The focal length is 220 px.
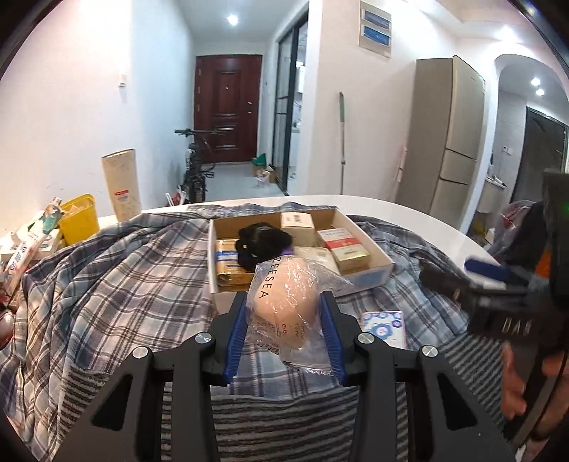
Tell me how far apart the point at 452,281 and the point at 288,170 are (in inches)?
108.73

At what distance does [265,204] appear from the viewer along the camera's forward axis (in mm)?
536

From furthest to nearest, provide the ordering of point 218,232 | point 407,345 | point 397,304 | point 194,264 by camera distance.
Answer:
point 218,232
point 194,264
point 397,304
point 407,345

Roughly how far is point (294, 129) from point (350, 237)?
2396 millimetres

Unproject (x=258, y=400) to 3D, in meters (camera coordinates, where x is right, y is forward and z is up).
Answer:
(-0.020, 0.135, -0.124)

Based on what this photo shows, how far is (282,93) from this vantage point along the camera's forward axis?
232.5cm

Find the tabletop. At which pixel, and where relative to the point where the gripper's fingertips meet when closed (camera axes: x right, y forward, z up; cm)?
(409, 210), offset (38.5, 45.9, 12.7)

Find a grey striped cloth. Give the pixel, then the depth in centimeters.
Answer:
(285,419), 12.0 centimeters

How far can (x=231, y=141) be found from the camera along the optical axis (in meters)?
3.726

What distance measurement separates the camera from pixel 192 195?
5.873ft

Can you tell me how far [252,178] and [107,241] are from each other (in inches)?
118.82

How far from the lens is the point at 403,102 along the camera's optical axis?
140.2 cm

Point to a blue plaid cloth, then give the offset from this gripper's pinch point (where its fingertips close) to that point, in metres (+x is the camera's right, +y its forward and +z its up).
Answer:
[117,284], offset (-0.238, 0.111, -0.029)

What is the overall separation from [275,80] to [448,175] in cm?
259.5

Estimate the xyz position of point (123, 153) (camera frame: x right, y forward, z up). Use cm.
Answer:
(-32.4, 32.6, 17.4)

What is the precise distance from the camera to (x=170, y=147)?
80.49 inches

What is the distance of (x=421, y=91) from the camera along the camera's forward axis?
4.162ft

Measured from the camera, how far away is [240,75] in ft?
10.047

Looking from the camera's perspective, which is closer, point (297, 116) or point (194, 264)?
point (194, 264)

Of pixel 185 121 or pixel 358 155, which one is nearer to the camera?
pixel 358 155
